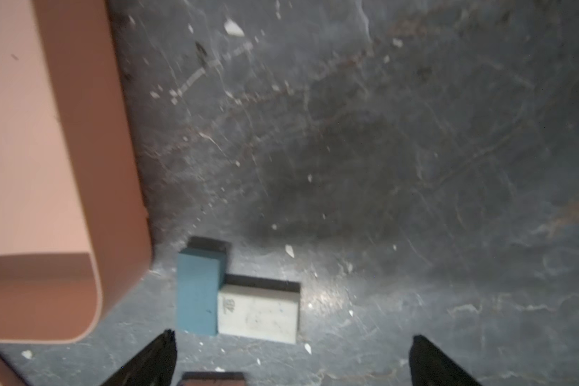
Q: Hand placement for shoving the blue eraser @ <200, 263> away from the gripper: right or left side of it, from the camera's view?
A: Right
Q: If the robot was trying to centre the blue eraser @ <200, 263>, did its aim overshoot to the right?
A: Yes
